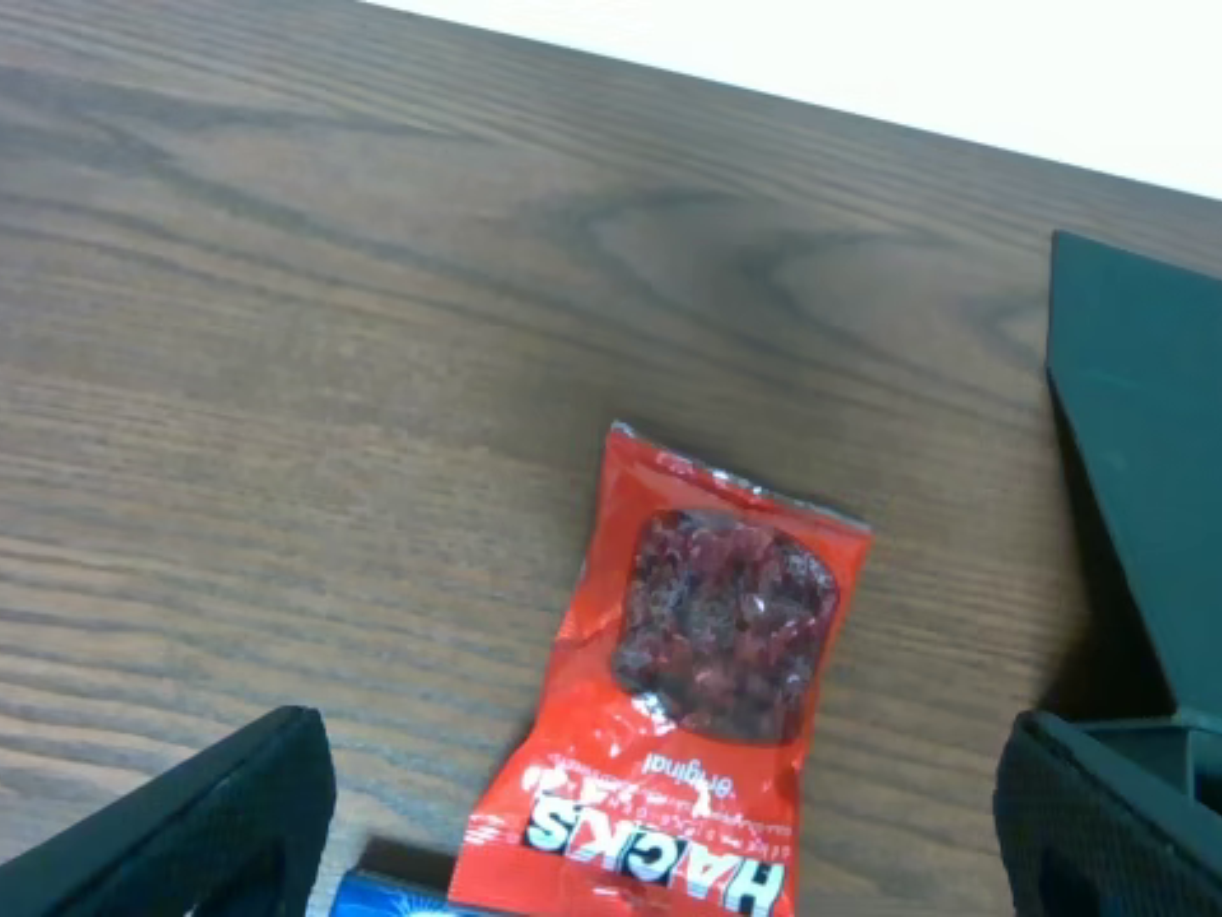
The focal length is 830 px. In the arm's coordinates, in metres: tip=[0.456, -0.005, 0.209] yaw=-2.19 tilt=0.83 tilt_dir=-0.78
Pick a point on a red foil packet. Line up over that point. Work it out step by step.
Red foil packet: at (637, 811)
Going straight down, the gripper lands at: (550, 760)
Gap right in the picture ≈ 0.030 m
Gap up in the picture ≈ -0.016 m
Picture right, in the arm's axes = (cos(yaw), sin(yaw)) = (cos(-2.19), sin(-2.19)) = (-0.580, -0.814)
Picture up, in the arm's axes = (-sin(yaw), cos(yaw)) = (0.814, -0.580)
Move = gap right × picture right + gap up × picture up = 0.030 × (-0.580, -0.814) + (-0.016) × (0.814, -0.580) = (-0.030, -0.015) m
Target = tip + move = (0.456, -0.005) + (-0.030, -0.015) = (0.426, -0.020) m
Length of the move = √((-0.030)² + (-0.015)²) = 0.034 m
Lined up to begin with (within 0.02 m)? 0.034 ≥ 0.02, so no
